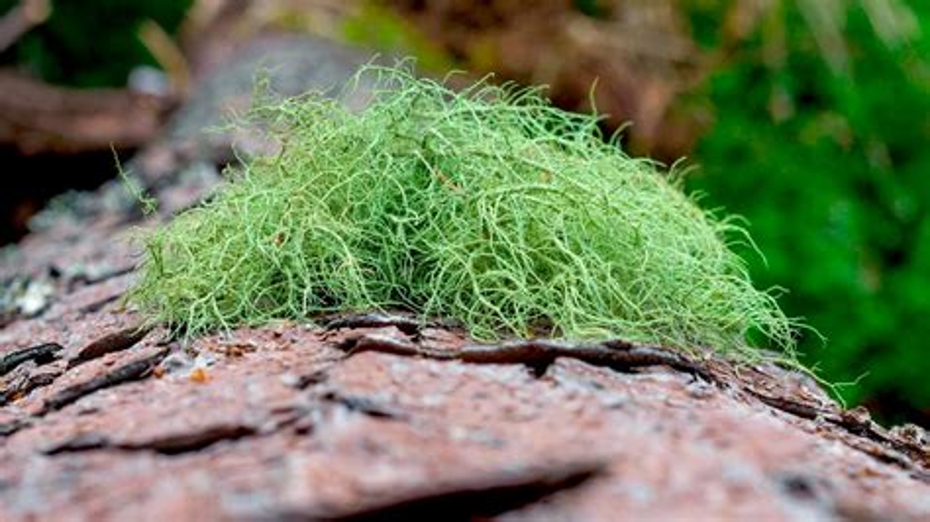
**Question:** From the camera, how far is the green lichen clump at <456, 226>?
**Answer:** ~39.5cm

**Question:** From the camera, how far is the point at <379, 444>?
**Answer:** ~30.4cm

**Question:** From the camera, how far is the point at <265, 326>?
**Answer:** ~38.8cm

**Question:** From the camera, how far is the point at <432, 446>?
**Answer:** ~30.5cm

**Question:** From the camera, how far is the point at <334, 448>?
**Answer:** ~30.3cm

